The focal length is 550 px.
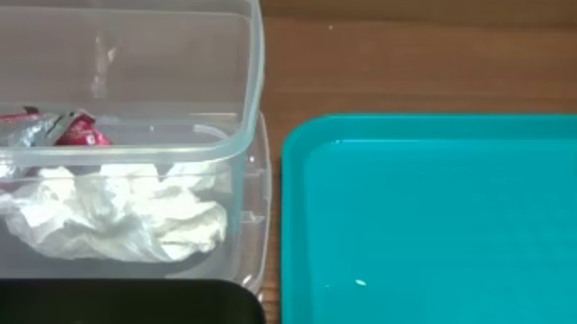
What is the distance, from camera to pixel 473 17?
1.951 feet

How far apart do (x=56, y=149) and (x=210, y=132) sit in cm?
16.8

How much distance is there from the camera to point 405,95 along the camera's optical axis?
1.548 feet

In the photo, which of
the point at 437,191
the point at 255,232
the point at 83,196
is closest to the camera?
the point at 83,196

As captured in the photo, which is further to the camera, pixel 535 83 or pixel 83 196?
pixel 535 83

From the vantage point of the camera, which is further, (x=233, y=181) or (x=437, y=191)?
(x=437, y=191)

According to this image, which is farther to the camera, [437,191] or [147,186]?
[437,191]

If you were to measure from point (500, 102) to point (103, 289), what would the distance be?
35.7 cm

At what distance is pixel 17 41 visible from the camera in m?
0.389

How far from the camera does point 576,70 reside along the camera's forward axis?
0.516 m

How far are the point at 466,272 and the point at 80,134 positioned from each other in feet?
0.779

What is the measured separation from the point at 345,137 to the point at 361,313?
155 millimetres

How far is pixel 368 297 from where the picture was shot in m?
0.295

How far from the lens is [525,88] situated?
1.587 ft

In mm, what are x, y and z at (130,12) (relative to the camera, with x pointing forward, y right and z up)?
(380, -102, 99)

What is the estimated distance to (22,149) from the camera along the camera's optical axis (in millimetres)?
256

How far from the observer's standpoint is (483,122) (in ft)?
1.347

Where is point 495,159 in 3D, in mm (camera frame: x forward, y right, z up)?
(391, 154, 2)

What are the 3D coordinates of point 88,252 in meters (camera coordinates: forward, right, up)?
(0.288, -0.097, -0.045)

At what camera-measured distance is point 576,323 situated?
0.276 meters

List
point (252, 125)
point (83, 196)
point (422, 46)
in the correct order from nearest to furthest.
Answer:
point (252, 125) < point (83, 196) < point (422, 46)

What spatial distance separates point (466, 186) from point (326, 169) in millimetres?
98

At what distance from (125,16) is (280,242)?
188mm
